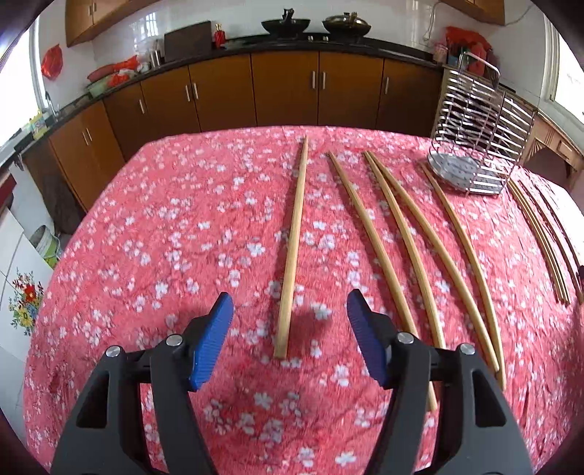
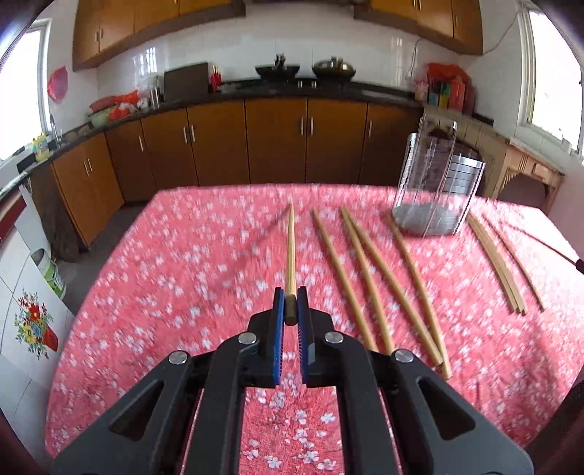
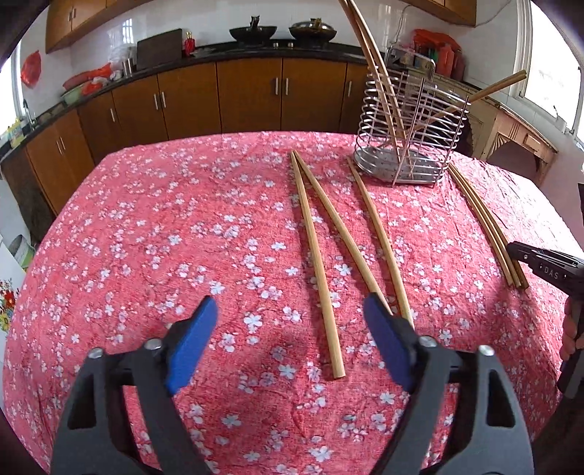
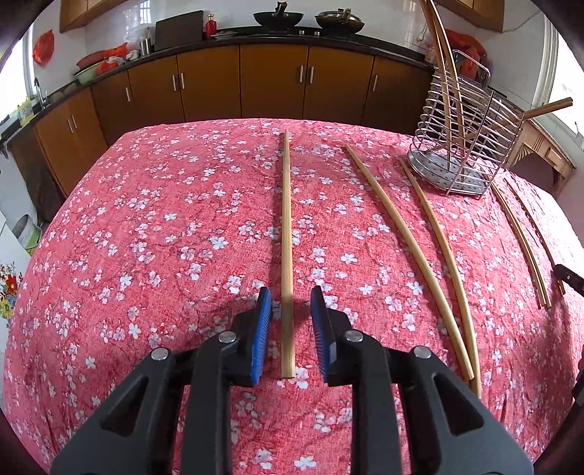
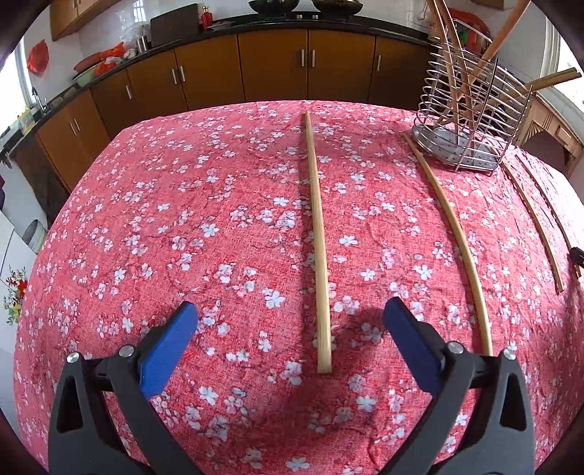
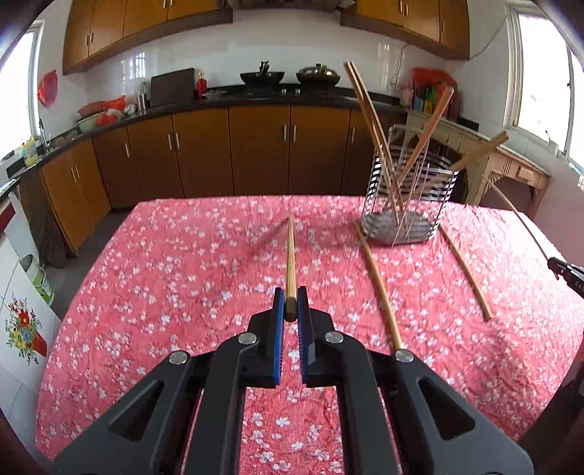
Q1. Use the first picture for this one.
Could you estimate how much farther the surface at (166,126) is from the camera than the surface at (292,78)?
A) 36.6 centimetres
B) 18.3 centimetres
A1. B

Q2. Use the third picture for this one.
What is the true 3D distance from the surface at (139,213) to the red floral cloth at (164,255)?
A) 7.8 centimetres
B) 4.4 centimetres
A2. A

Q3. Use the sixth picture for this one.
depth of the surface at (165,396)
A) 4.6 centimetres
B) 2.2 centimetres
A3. A

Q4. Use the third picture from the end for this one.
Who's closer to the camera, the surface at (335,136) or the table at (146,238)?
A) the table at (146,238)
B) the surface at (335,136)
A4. A

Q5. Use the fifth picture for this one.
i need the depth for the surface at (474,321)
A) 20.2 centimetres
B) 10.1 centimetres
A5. B

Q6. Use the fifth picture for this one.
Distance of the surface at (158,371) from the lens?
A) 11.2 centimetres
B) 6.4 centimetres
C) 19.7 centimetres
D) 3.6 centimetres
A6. B

